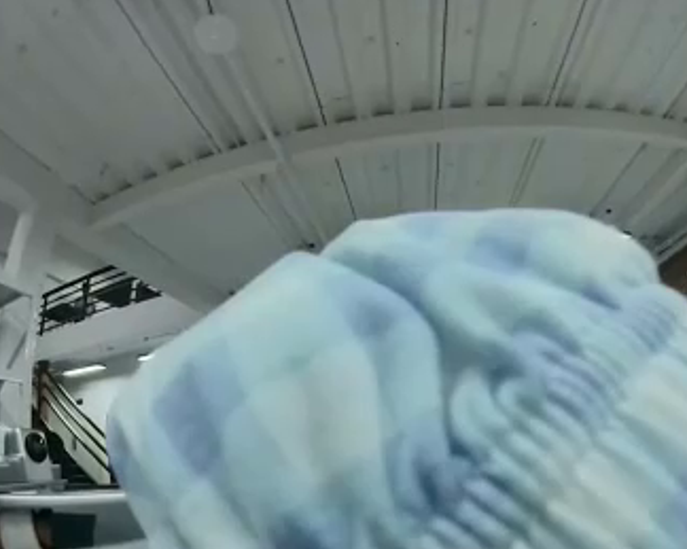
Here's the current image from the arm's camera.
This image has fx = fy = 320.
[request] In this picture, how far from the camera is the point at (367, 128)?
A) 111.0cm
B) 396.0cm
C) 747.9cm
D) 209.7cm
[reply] D) 209.7cm
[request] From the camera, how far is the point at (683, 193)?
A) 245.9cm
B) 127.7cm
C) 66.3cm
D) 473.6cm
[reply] A) 245.9cm
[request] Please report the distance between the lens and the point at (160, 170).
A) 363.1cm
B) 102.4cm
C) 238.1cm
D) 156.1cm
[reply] C) 238.1cm
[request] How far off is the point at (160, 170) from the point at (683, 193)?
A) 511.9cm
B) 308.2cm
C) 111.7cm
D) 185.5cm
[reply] A) 511.9cm
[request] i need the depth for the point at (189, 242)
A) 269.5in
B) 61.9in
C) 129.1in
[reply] C) 129.1in
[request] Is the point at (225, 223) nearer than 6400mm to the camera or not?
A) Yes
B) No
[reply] A) Yes
